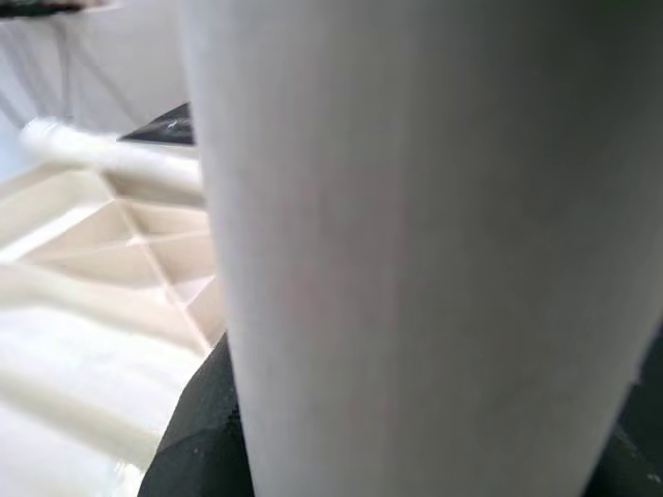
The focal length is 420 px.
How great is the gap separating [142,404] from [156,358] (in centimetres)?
2.9

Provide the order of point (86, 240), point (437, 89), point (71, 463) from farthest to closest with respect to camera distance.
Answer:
point (86, 240), point (71, 463), point (437, 89)

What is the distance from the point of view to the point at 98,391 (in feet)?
0.703

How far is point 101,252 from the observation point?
0.309m

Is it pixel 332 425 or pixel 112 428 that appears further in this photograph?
pixel 112 428

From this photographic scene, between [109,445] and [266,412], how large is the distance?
0.175 meters

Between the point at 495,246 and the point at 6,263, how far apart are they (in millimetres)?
388

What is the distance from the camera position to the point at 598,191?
43 millimetres

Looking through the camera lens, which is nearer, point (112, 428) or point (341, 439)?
point (341, 439)

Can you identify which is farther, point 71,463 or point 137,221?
point 137,221

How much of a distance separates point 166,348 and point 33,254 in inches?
6.80

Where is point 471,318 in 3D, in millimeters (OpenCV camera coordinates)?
(16, 8, 47)

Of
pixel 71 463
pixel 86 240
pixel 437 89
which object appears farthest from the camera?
pixel 86 240

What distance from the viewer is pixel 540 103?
0.039 meters

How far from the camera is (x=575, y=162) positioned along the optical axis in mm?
41

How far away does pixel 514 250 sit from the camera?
4.4 centimetres

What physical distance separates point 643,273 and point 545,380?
17mm

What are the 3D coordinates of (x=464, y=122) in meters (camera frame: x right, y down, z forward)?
(0.013, -0.012, 0.040)

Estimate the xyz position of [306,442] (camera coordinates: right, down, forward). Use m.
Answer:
(-0.004, 0.028, 0.058)

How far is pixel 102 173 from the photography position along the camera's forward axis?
39.6 cm

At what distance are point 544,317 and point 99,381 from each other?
0.763 ft

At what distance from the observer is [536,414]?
5.3 centimetres

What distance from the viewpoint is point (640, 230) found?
46mm
